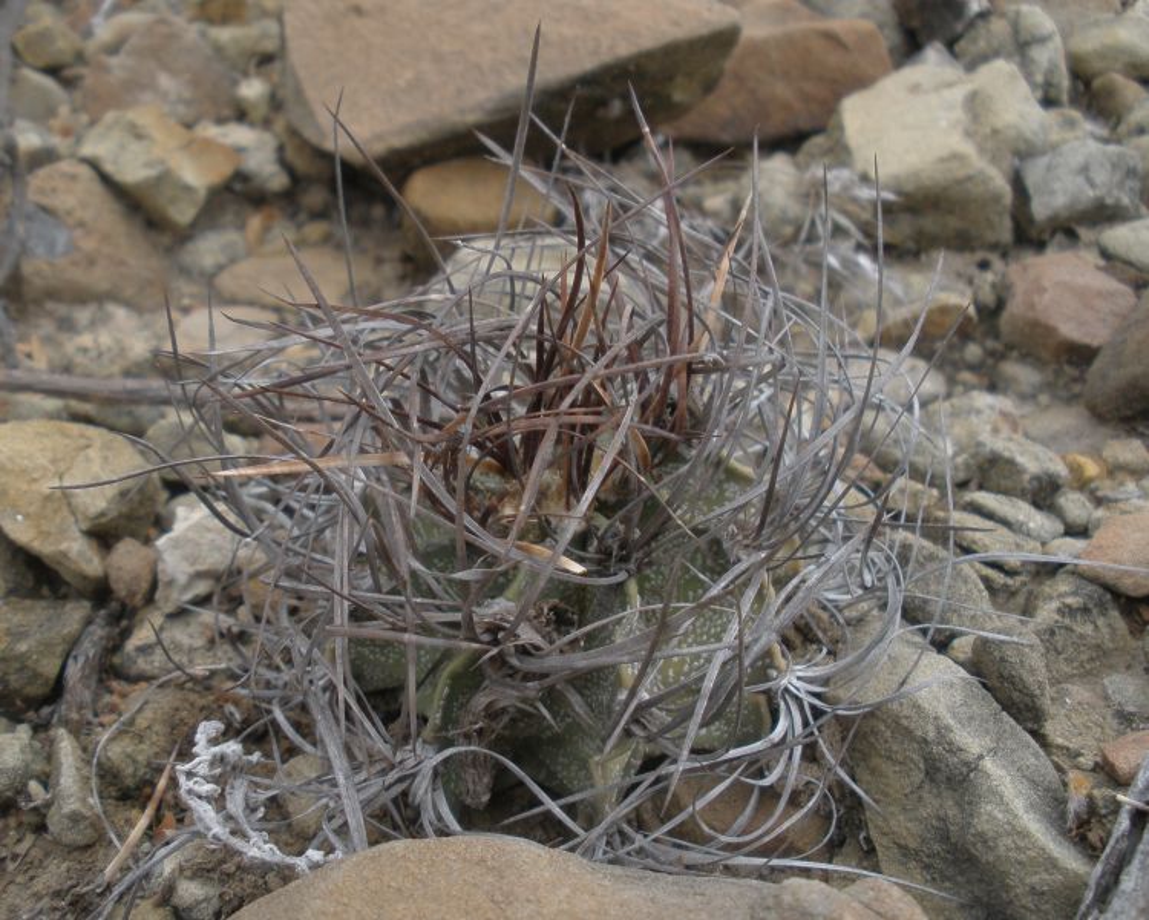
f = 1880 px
Q1. Planning a pinch grasp: is the cactus near x=567, y=531 narrower than the 30 centimetres finger gap? Answer yes or no.
A1. yes

Q2. Determine the distance from the reddish brown rock near x=469, y=200 to the angular stone near x=944, y=151. Measure in cm. A rough figure will do. Write numbers in words.
A2. fourteen centimetres

Q3. I'm curious how wide the grey rock near x=962, y=793 is. Measure in cm. A rough figure will do. Write numbers in words.
A3. four centimetres

Q4. How broad is the angular stone near x=944, y=151? Measure in cm. A rough figure will do. Write numbers in words.
A4. six centimetres

Q5. what is distance between the cactus near x=567, y=531 and the grey rock near x=962, y=793
Measure in cm. A rough figure will do. Write numbers in words.
A5. nine centimetres

